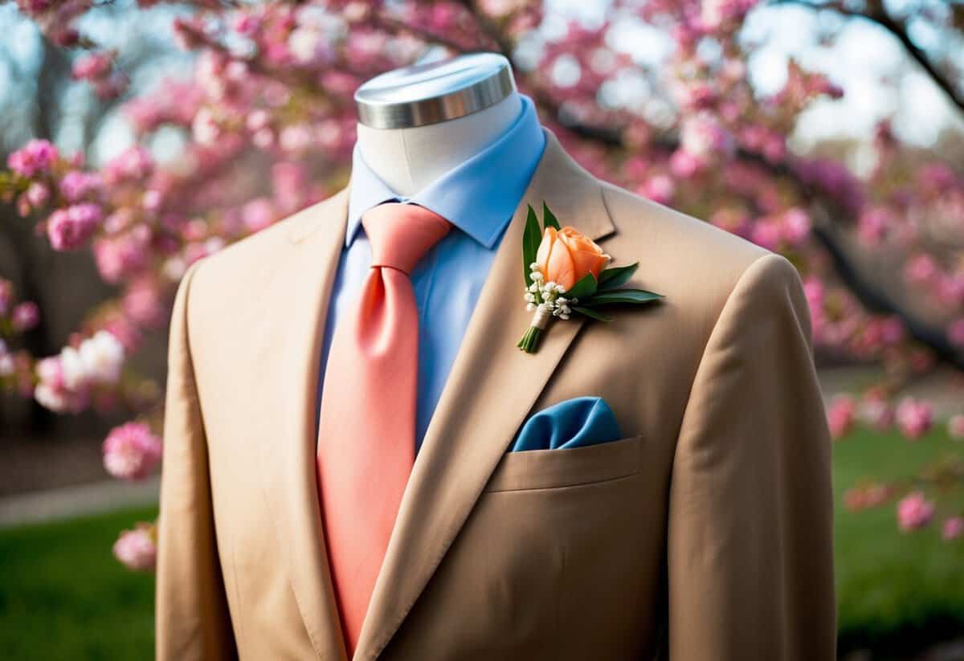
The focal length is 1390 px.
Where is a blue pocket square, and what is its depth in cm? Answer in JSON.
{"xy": [569, 426], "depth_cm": 94.8}
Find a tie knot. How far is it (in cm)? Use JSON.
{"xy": [402, 233], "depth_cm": 101.6}
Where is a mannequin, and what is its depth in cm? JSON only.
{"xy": [434, 116], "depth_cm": 103.5}
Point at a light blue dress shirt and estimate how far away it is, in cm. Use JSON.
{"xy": [451, 257], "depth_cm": 102.9}
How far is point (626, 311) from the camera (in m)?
0.980
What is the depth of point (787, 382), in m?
0.981
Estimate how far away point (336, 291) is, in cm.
105.7
